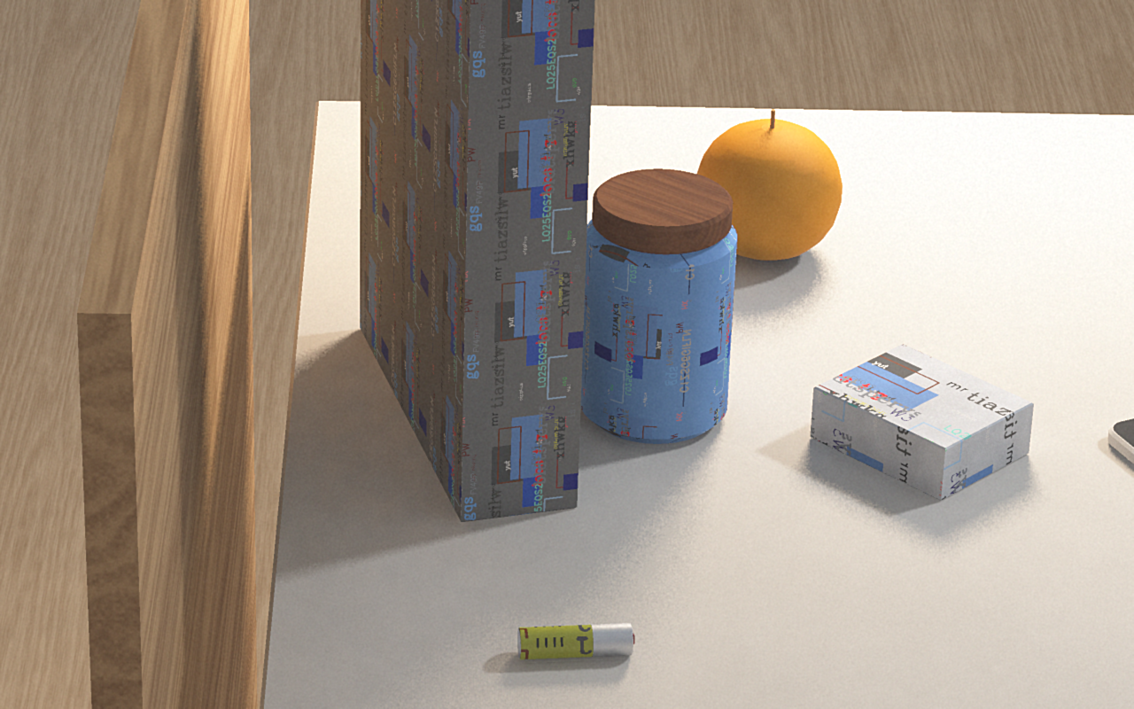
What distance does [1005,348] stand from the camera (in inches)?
75.26

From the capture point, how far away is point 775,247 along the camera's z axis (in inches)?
77.30

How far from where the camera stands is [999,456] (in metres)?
1.80

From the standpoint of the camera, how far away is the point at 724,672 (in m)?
1.64

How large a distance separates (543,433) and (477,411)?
0.04 meters

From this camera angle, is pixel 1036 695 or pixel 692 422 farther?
pixel 692 422

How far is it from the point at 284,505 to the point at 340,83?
250.1cm

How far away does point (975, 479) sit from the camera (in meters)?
1.79

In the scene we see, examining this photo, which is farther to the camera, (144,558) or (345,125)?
(345,125)

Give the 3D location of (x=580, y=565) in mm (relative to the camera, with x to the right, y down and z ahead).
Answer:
(6, 97, 1712)

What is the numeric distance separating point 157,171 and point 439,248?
0.840 ft

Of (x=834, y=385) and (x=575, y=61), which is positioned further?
(x=834, y=385)

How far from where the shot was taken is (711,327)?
1.79 meters

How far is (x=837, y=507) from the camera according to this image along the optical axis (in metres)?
1.76

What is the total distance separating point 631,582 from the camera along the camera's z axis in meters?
1.70

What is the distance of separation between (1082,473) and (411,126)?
0.37 metres

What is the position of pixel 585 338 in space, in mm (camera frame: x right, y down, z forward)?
(9, -8, 1809)
